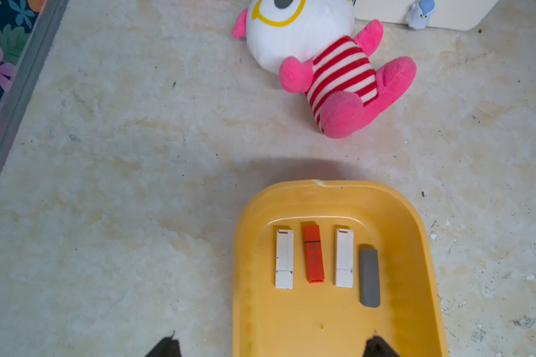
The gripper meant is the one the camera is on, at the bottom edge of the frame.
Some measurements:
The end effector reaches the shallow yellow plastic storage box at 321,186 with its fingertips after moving 0.037 m right, 0.000 m up and 0.142 m forward.
